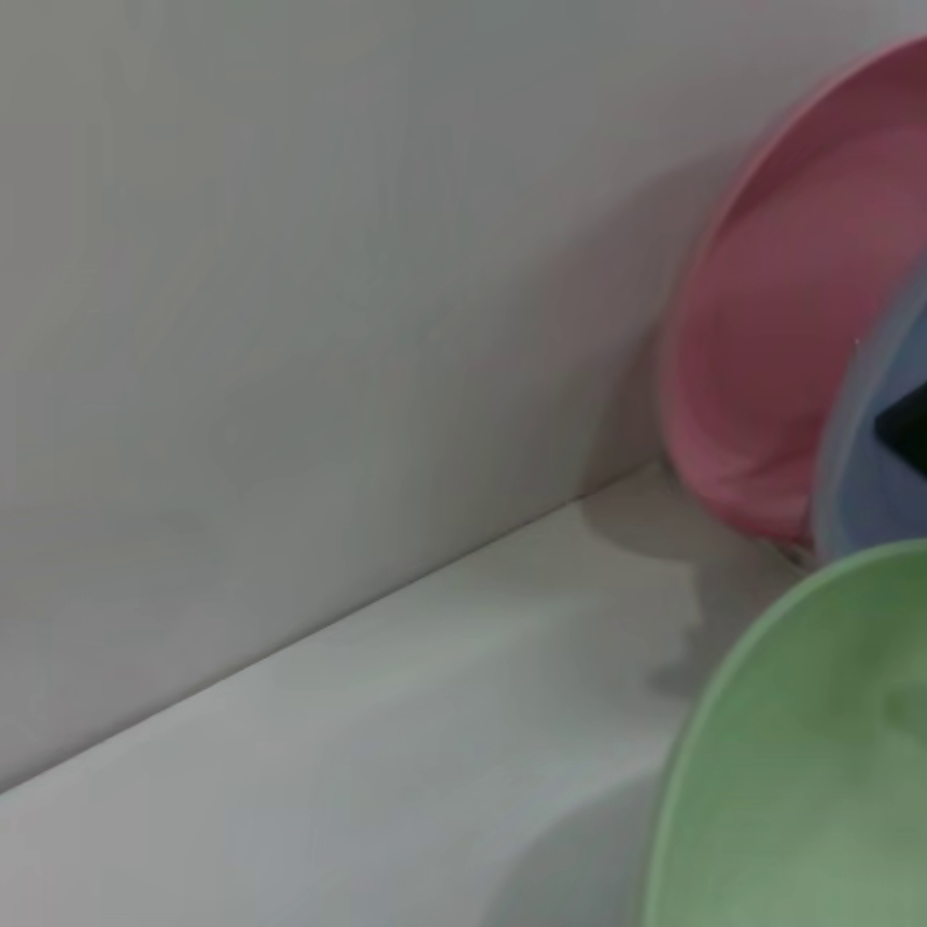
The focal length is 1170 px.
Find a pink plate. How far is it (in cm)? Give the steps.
Location: (833, 213)
Endpoints: (701, 499), (919, 40)
Size in pixels = sqrt((919 - 701)^2 + (499 - 40)^2) = 508 px
True size: about 16.7 cm
Depth = focal length * true size / size in pixels = 1170 * 16.7 / 508 = 38.5 cm
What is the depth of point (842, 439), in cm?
36.0
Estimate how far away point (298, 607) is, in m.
0.474
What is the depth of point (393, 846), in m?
0.410
